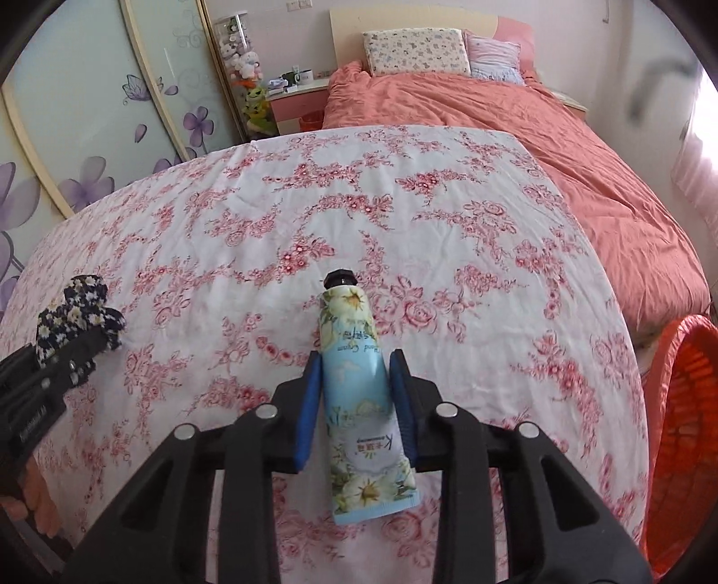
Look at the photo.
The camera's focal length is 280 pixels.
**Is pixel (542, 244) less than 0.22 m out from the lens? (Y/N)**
Y

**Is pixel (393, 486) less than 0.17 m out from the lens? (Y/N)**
Y

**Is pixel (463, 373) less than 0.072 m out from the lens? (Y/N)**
N

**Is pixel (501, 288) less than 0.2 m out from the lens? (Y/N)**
Y

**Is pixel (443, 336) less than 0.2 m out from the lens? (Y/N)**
Y

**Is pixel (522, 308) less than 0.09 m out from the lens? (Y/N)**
N

